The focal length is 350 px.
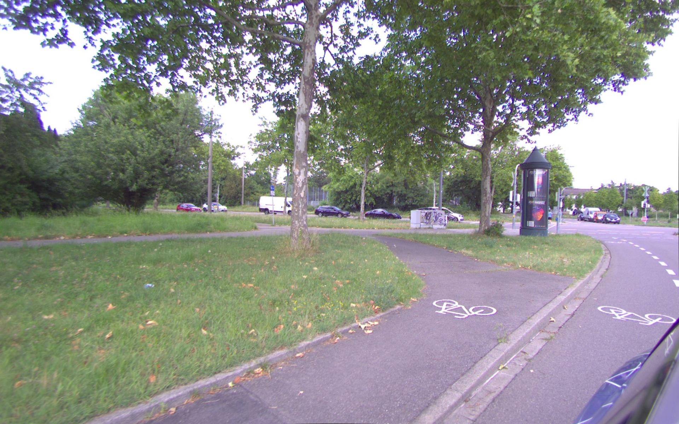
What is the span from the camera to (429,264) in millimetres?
8664

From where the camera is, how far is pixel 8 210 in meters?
15.9

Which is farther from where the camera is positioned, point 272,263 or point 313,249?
point 313,249

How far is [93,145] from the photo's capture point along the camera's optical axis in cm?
1988

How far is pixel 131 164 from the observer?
63.7 feet

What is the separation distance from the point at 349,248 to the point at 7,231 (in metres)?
11.4

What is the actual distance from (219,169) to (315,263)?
3969 cm

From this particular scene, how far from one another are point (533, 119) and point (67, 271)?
64.9 feet

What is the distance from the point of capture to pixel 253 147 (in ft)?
129

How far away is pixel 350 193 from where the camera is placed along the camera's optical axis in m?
60.5

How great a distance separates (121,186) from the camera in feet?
68.2

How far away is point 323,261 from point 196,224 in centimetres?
1080

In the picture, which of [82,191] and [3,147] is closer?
[3,147]

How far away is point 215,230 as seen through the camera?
16621 mm

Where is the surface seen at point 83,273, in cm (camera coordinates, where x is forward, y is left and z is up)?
(600, 430, -108)

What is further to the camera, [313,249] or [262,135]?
[262,135]

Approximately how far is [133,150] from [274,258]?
16.6m

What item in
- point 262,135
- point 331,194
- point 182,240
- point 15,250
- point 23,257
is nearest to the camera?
point 23,257

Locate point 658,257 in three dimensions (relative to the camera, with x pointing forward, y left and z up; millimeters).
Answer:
(11749, -10824, -1584)

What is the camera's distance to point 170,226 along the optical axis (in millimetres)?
15534

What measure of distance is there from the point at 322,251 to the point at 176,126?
17956 mm

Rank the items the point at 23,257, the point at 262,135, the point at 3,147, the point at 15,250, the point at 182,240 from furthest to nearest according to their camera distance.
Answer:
the point at 262,135
the point at 3,147
the point at 182,240
the point at 15,250
the point at 23,257

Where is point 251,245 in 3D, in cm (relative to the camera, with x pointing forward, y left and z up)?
(1065, 254, -109)
